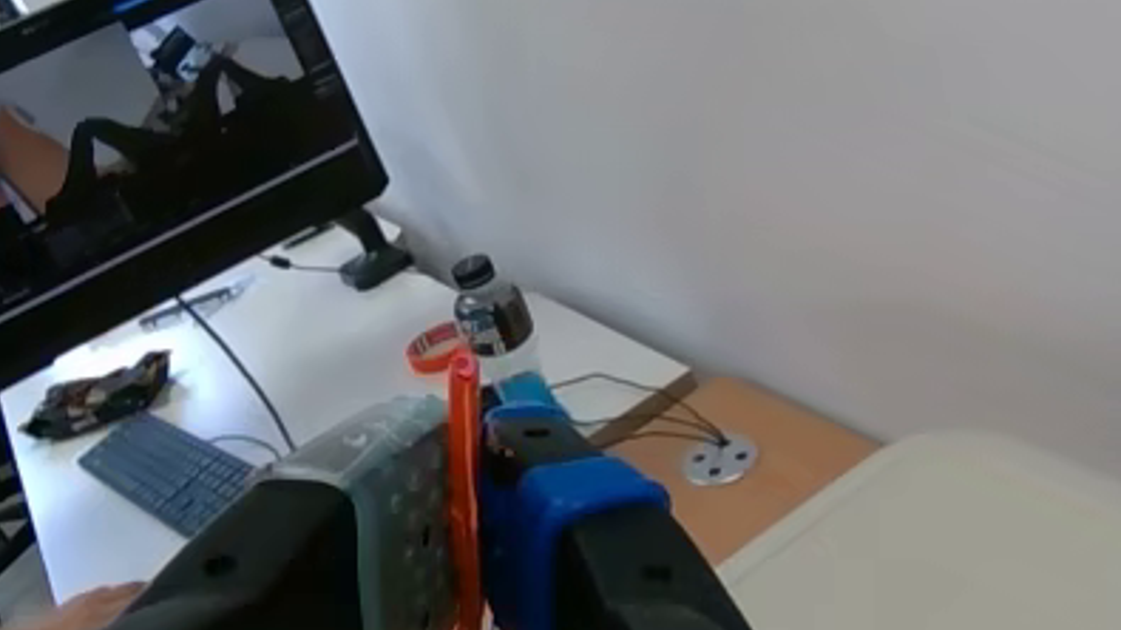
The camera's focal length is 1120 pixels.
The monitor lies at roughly 1.3 meters from the camera.
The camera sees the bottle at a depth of 1.1 meters.
